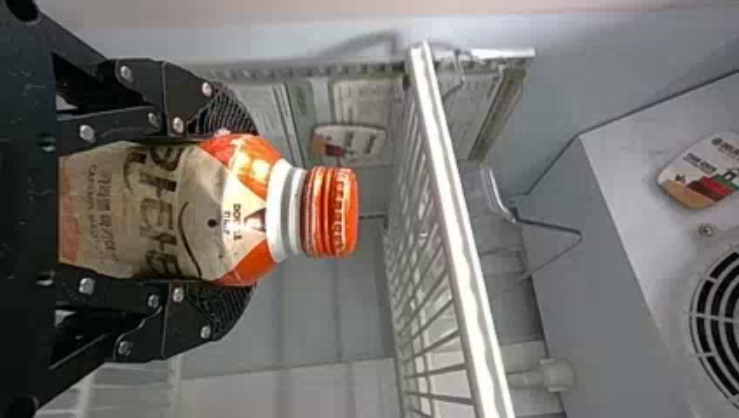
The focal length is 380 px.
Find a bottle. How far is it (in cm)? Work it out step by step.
Location: (204, 209)
Edge pixels: (209, 140), (209, 279)
Size in the image = 279 - 140 = 139 px
Physical size ~ 5.1 cm
Distance from the camera = focal length * physical size / size in the image = 380 * 5.1 / 139 = 13.9 cm
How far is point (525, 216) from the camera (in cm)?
53.4
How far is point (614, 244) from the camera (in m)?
0.360
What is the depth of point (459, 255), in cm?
18.9
